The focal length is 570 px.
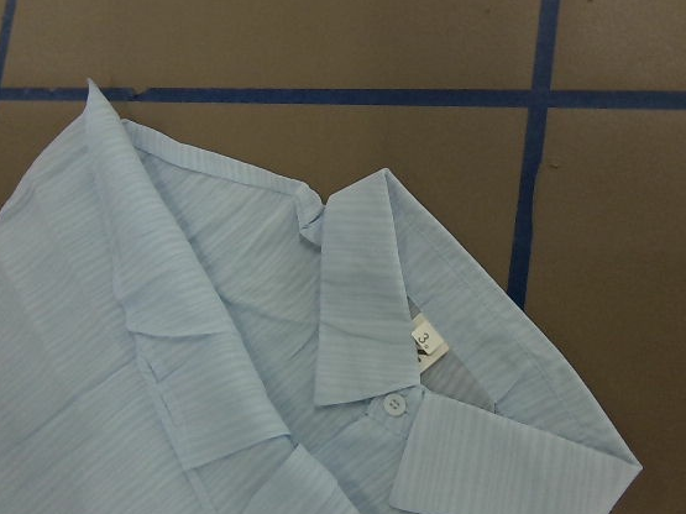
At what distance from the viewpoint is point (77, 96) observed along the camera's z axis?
0.403 metres

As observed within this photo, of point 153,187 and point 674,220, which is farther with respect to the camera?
point 153,187

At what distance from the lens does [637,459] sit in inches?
10.72

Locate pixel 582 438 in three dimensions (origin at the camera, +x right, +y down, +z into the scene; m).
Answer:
(0.118, 0.089, 0.277)

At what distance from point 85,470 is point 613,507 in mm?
301

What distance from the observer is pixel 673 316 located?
0.907ft

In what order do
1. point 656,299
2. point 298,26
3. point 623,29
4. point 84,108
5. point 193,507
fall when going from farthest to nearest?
point 84,108 → point 298,26 → point 193,507 → point 623,29 → point 656,299

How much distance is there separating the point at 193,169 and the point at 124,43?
11.0 cm

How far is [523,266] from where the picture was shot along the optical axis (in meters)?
0.301

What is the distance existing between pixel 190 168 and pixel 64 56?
139 mm

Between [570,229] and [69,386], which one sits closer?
[570,229]

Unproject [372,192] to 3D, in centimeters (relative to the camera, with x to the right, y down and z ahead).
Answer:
(1.7, -3.7, 32.4)

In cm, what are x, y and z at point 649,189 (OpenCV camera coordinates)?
(15.5, -3.4, 28.8)

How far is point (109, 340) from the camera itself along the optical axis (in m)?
0.361

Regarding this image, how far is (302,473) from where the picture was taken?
0.312 meters

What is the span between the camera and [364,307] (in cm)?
31.9

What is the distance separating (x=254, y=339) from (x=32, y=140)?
224mm

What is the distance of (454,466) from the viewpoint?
29.3 cm

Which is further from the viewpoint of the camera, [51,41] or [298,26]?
[51,41]

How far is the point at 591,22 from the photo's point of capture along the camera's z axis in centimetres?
30.9

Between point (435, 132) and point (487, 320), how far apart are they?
11.0 centimetres

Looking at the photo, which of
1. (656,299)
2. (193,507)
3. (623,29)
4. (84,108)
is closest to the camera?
(656,299)

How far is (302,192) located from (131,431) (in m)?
0.179
